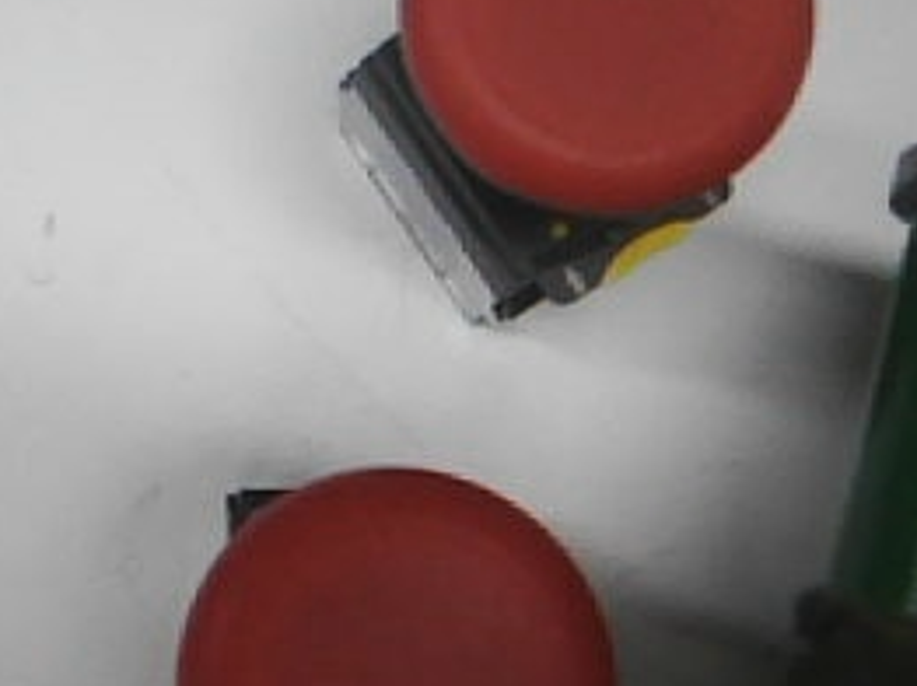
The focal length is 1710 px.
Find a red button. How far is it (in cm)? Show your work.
Pixel: (610, 15)
Opposite edges: (404, 12), (810, 12)
Apparent span = 810 − 404 = 406 px
True span ≈ 3.7 cm
Distance = focal length × true span / apparent span = 1710 × 3.7 / 406 = 15.6 cm
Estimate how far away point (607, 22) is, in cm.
15.8
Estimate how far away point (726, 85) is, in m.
0.157
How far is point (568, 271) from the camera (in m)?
0.191
